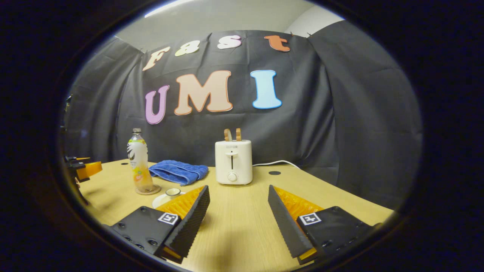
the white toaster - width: 14 cm
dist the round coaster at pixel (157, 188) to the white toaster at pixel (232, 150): 33 cm
